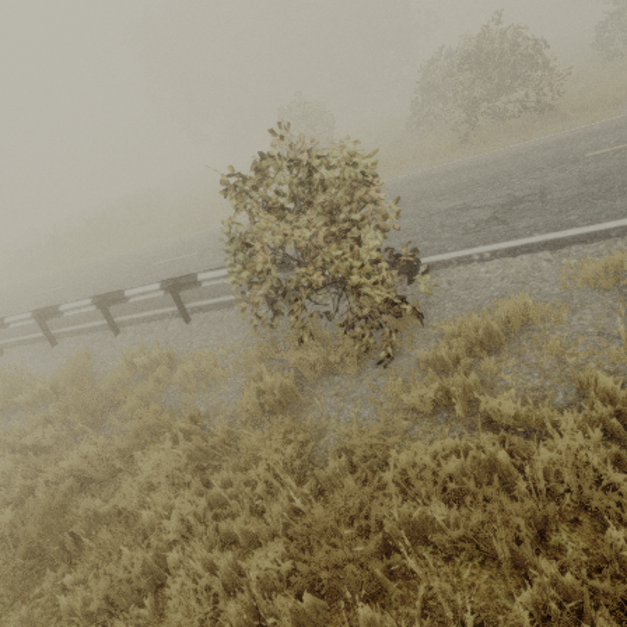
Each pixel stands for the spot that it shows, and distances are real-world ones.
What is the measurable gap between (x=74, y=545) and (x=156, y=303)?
6416 mm

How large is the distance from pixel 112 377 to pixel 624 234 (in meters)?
7.55

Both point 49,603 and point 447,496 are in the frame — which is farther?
point 49,603

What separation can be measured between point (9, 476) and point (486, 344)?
20.1 feet

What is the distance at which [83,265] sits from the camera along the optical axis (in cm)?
1921

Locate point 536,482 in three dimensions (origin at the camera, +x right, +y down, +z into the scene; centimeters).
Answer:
(160, 120, 335)

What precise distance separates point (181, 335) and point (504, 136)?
40.8 feet

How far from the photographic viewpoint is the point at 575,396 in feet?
13.5

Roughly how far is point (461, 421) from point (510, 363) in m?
0.88

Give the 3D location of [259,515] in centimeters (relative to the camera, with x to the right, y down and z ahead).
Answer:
(-51, 188, 431)

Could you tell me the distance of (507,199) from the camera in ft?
27.7

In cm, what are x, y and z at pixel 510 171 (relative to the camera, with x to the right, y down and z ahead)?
(437, -319, 993)

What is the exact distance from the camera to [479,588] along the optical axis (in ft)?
10.4

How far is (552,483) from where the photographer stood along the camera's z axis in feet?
11.0

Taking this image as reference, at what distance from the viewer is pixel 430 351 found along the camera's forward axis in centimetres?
499

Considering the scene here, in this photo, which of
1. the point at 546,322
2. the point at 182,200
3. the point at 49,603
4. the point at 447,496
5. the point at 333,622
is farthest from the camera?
the point at 182,200

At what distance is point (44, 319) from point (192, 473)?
7.53 meters

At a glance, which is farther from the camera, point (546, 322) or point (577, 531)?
point (546, 322)

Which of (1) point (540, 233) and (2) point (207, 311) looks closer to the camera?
(1) point (540, 233)

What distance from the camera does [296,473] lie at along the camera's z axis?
438 centimetres

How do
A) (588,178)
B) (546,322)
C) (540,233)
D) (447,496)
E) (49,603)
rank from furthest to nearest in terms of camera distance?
(588,178), (540,233), (546,322), (49,603), (447,496)
